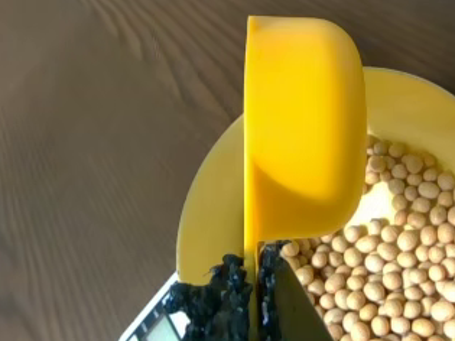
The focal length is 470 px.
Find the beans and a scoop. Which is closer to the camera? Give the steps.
Beans: pixel (416, 259), depth ~ 17.2 cm
Scoop: pixel (304, 113), depth ~ 10.7 cm
Comparison: 10.7 < 17.2
Closer to the camera: scoop
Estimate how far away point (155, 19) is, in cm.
43.1
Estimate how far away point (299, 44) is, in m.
0.114
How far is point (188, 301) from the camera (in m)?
0.082
